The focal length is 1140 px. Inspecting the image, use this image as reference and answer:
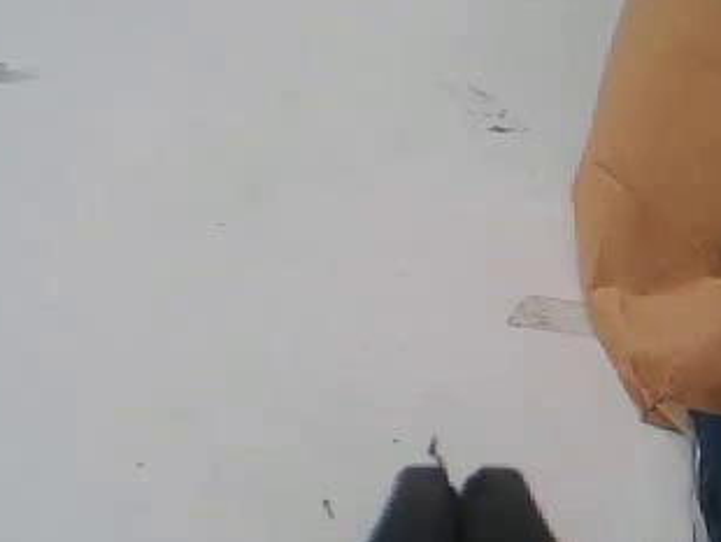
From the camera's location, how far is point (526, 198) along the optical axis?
48.9cm

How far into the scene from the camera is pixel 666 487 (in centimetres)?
35.8

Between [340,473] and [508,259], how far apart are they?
0.457 feet

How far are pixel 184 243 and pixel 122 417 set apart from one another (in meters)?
0.094

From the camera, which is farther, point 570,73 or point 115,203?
point 570,73

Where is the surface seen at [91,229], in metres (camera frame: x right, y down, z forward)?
(-0.098, -0.015, 0.428)

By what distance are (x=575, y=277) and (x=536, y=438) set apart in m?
0.096

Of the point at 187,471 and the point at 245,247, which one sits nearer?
the point at 187,471

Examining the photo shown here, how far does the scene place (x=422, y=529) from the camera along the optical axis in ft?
0.328

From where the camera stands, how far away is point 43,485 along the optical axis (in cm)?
32.8

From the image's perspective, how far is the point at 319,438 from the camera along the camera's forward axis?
0.356 m

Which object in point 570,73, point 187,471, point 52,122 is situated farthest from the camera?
point 570,73

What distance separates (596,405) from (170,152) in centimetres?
20.6

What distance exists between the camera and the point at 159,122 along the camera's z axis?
1.625 ft

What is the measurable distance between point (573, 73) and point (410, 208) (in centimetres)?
17.6

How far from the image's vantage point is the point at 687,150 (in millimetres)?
351

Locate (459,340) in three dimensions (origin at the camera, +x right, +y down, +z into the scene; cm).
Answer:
(3.5, 2.5, 40.4)

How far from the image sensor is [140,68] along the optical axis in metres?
0.532

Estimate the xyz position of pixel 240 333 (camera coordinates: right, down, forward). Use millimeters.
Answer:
(-40, 21, 390)

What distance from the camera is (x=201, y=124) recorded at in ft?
1.641

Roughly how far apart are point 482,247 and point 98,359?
0.522 ft

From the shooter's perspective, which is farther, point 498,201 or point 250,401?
point 498,201

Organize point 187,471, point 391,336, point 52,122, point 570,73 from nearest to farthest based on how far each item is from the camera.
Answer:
point 187,471 < point 391,336 < point 52,122 < point 570,73
